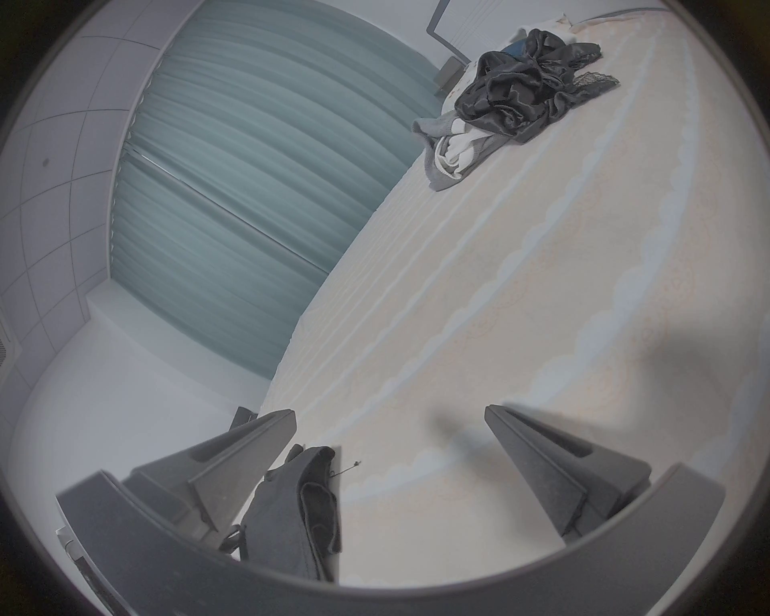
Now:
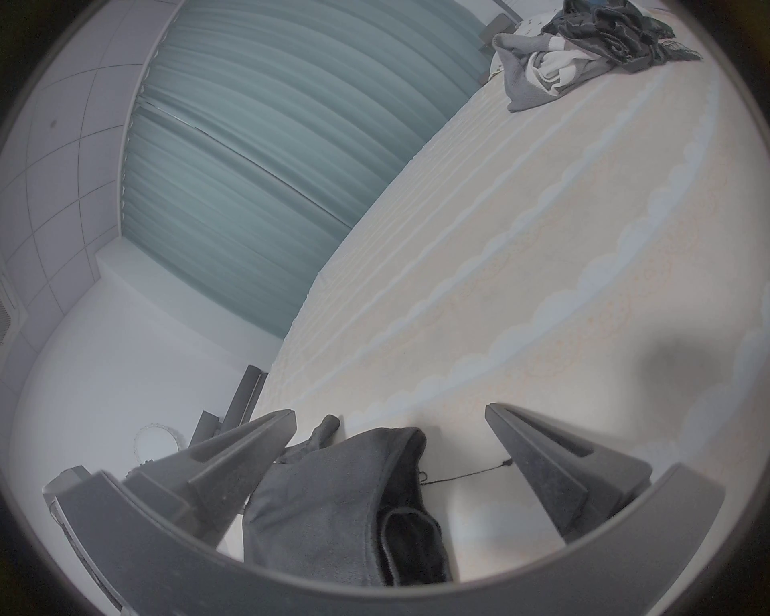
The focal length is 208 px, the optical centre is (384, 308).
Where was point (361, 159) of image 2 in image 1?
[333, 209]
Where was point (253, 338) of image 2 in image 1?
[241, 379]
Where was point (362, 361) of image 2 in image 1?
[316, 408]
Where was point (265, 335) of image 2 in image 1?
[253, 376]
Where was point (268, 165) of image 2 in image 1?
[248, 218]
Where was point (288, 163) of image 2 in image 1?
[267, 215]
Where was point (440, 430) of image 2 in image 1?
[339, 449]
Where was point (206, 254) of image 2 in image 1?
[193, 299]
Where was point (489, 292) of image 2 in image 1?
[368, 373]
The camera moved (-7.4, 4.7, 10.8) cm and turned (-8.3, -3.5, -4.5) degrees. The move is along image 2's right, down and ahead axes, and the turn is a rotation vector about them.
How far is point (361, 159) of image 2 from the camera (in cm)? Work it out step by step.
In image 1: (333, 209)
Lens distortion: too large to triangulate
Estimated depth ~ 113.9 cm
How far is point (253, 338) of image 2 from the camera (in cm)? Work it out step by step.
In image 1: (241, 379)
Lens distortion: too large to triangulate
Estimated depth ~ 205.7 cm
